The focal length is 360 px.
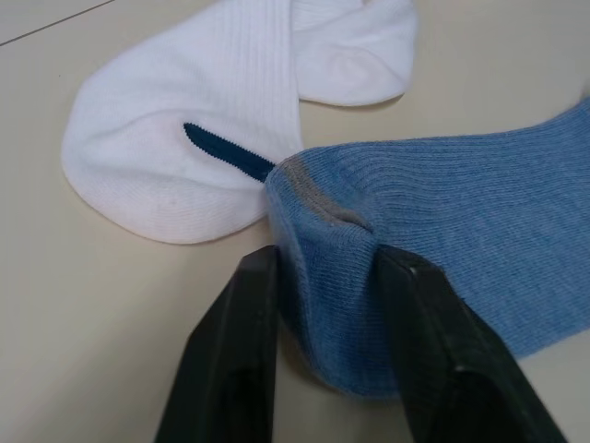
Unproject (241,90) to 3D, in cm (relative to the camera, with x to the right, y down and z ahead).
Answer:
(-2.1, -5.2, 14.5)

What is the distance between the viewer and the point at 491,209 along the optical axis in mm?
120

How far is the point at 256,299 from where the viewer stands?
0.230 ft

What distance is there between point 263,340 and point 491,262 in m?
0.081

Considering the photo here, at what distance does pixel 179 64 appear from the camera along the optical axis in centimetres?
14.9

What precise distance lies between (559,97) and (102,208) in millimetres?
207

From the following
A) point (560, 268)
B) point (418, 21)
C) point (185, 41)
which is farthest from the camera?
point (418, 21)

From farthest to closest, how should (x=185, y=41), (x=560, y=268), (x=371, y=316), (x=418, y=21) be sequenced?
(x=418, y=21) > (x=185, y=41) > (x=560, y=268) > (x=371, y=316)

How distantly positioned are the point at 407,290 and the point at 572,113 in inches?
5.61

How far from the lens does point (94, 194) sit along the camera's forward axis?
11.1 cm

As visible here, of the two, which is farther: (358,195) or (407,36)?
(407,36)

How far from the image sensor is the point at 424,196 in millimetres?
117

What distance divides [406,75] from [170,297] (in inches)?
5.75

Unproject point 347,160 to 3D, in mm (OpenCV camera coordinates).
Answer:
(17, -19, 115)

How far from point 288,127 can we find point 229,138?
2.5 cm

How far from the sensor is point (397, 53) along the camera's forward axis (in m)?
0.183

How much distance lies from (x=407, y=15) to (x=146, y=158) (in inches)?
6.59

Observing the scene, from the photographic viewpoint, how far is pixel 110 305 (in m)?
0.099

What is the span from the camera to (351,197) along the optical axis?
0.109m

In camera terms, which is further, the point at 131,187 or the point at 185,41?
the point at 185,41

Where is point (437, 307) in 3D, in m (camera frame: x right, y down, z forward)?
(0.026, 0.016, 0.066)

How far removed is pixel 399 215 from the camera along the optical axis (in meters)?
0.110

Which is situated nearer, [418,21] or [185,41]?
[185,41]
